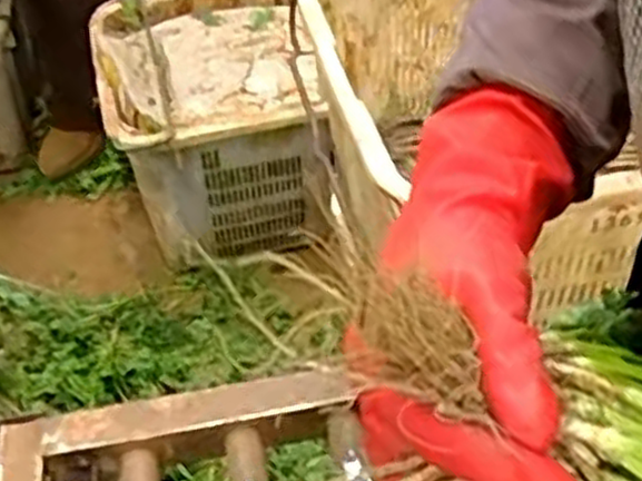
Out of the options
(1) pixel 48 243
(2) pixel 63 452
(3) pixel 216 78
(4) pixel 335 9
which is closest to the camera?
(2) pixel 63 452

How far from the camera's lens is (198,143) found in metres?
1.463

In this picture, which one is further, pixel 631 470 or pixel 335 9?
pixel 335 9

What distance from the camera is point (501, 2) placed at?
395 mm

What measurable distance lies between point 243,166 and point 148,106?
20.7 cm

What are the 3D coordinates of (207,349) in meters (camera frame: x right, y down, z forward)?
(-0.206, 0.197, 1.567)

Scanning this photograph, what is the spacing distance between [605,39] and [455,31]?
2.811ft

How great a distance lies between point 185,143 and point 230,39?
0.329 meters

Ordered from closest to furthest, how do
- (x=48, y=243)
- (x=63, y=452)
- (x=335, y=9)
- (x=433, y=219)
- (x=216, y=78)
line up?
(x=433, y=219) < (x=63, y=452) < (x=335, y=9) < (x=216, y=78) < (x=48, y=243)

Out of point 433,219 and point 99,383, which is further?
point 99,383

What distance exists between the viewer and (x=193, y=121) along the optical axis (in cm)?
147.8

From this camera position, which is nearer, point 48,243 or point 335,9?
point 335,9

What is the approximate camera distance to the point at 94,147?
1.970 metres

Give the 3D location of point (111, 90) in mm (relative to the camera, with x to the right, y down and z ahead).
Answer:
(-385, -275, 1581)

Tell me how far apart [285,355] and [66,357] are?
39.4cm

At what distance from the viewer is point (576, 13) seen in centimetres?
37.7

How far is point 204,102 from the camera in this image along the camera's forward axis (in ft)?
4.963

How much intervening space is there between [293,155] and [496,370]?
1.294 meters

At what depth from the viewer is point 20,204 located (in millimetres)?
1955

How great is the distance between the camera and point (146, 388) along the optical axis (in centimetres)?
148.8

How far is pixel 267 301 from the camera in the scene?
163.6 cm

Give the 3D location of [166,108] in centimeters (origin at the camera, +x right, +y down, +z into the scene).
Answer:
(-28.1, -24.0, 156.3)

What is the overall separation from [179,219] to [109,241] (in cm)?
31.0
